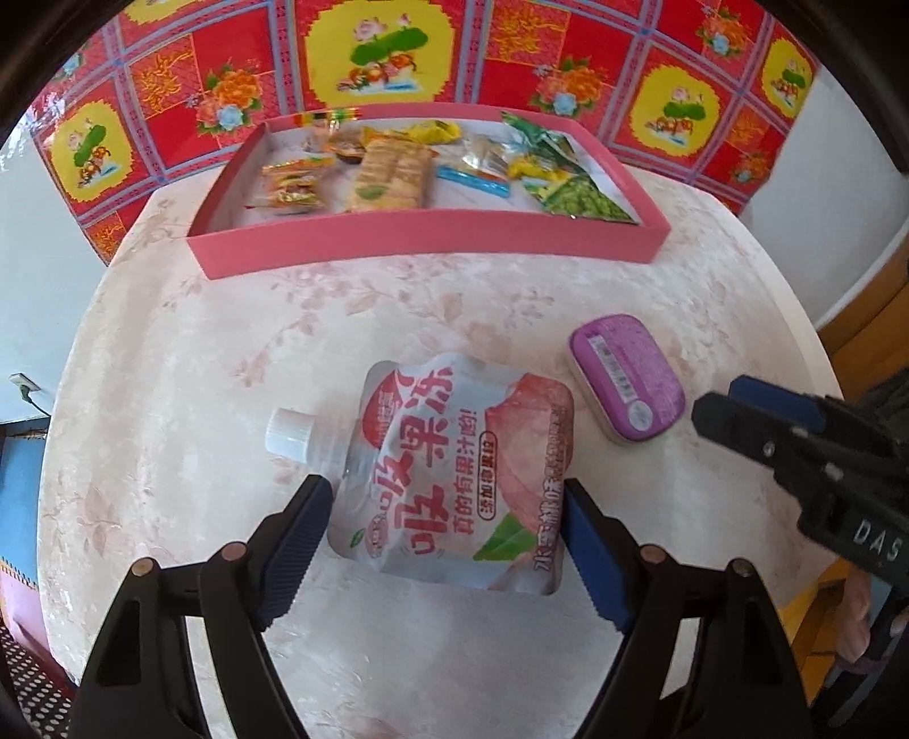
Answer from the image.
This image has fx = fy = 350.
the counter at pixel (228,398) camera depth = 0.13 m
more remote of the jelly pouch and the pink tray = the pink tray
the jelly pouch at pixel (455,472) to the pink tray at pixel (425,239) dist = 0.12 m
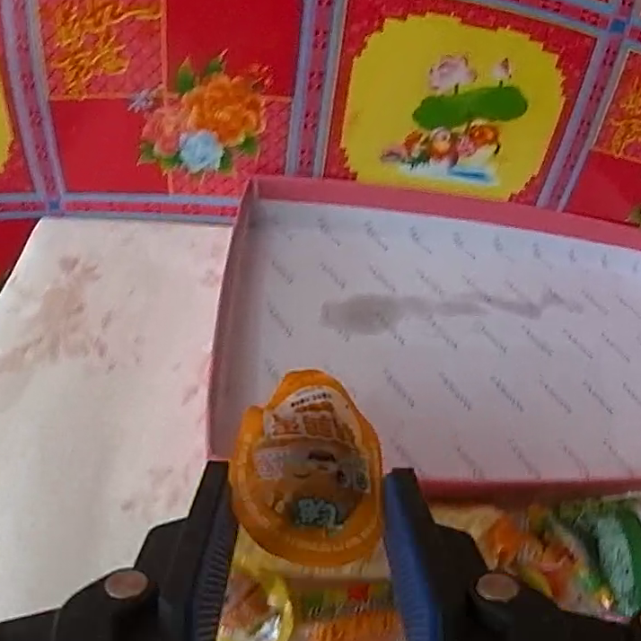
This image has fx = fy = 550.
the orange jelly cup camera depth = 0.11 m
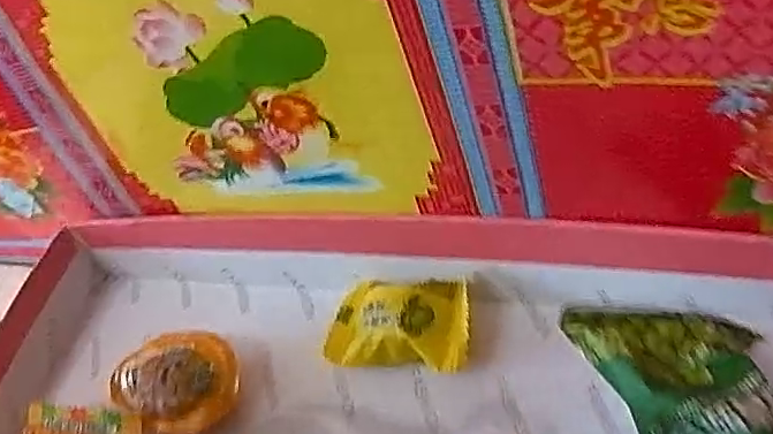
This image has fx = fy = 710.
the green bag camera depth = 0.14 m
